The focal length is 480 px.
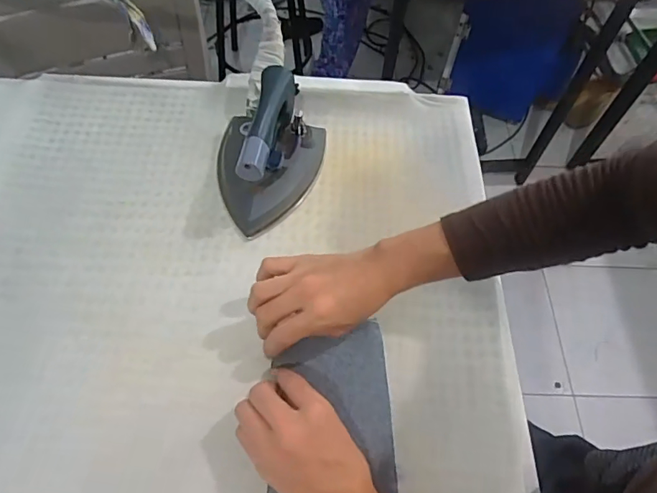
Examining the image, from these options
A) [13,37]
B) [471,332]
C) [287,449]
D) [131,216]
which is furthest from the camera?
[13,37]

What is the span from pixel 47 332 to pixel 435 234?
42.6 cm

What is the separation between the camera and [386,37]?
216.7 centimetres

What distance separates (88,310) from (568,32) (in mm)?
1734

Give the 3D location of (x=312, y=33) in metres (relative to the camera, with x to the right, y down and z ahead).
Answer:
(-0.070, -0.908, 2.068)

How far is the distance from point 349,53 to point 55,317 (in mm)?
1398

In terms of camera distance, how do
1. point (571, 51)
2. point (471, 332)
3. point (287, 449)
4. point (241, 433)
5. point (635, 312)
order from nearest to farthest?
point (287, 449) → point (241, 433) → point (471, 332) → point (635, 312) → point (571, 51)

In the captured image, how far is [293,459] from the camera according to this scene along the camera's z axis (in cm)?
40.2

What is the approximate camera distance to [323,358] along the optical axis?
523 mm

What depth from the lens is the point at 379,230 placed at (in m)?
0.626

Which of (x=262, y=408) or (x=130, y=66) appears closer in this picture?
(x=262, y=408)

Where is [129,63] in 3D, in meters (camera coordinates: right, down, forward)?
(-0.392, -0.359, 0.951)

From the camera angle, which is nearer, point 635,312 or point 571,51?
point 635,312

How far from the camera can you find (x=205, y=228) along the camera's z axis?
0.603 meters

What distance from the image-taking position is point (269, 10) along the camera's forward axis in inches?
26.07

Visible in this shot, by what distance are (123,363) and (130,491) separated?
12.5 cm

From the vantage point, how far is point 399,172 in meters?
0.672

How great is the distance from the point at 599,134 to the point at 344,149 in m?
1.332

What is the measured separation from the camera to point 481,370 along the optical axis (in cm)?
52.2

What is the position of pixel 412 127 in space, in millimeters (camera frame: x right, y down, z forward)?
(124, -174, 709)

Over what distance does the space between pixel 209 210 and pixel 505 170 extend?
1.321 m

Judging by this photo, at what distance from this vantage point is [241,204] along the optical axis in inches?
23.74

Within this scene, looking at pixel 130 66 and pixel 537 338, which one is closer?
pixel 130 66
